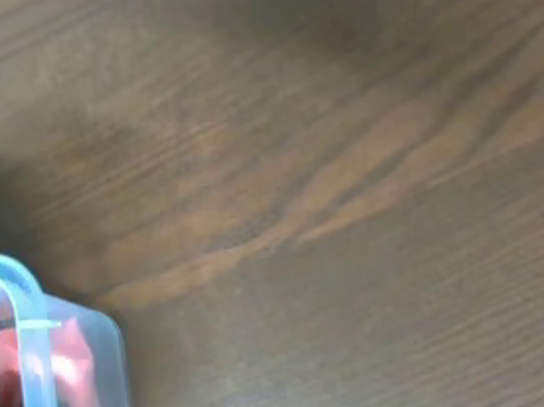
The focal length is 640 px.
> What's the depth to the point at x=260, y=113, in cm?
37.9 cm.
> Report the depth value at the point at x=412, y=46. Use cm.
37.3 cm.
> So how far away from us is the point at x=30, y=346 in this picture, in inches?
9.7 in.
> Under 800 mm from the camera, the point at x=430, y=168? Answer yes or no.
Yes.
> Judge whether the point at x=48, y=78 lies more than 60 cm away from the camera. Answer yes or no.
No.
